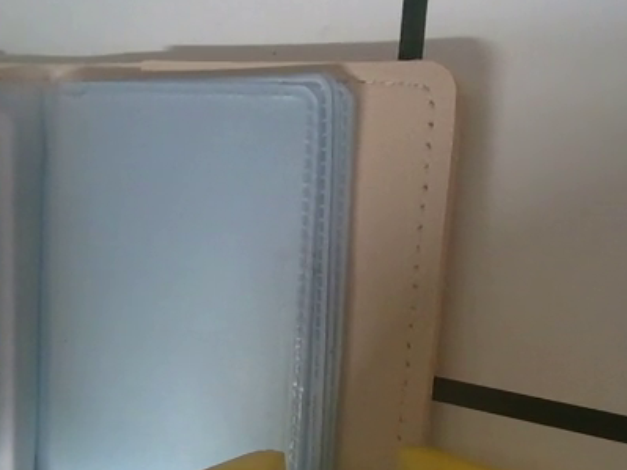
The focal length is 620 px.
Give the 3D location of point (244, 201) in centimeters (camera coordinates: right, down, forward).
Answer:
(-1.1, -0.5, 10.1)

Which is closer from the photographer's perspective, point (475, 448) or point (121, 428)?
point (475, 448)

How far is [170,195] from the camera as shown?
107 mm

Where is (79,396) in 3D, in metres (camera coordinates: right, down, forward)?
(-0.045, 0.031, 0.120)

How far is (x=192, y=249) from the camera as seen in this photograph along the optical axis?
0.347 feet

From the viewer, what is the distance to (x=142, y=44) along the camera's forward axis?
118 mm

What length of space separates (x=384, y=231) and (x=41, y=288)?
73mm

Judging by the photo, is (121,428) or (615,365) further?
(121,428)

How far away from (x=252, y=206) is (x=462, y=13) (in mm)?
43

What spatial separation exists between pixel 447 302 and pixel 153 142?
56 millimetres

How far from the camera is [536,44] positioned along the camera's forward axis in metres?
0.09

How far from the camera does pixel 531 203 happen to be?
3.48 inches

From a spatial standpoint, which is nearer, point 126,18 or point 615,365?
point 615,365

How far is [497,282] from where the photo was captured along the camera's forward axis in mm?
91

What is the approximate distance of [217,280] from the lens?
104mm

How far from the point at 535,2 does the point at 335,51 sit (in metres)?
0.03

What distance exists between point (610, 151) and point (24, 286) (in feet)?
0.36

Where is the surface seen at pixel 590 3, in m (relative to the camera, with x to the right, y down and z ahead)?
(0.037, -0.031, 0.083)

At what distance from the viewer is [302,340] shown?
0.10 metres

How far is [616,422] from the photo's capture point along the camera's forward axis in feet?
0.28
